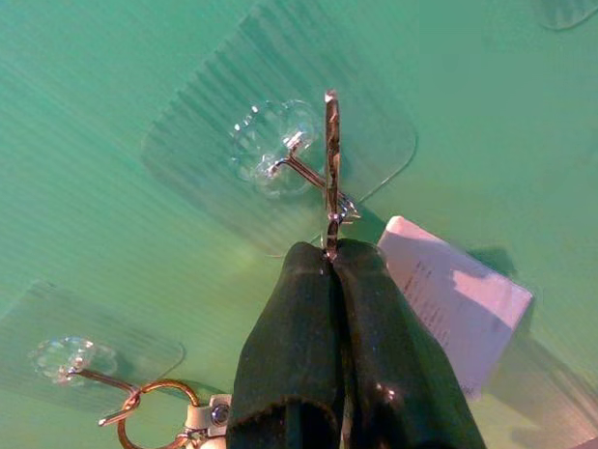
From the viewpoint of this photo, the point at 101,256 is ten centimetres away.
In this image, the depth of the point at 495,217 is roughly twelve centimetres.
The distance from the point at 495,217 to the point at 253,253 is seven centimetres.
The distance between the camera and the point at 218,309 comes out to twelve centimetres.
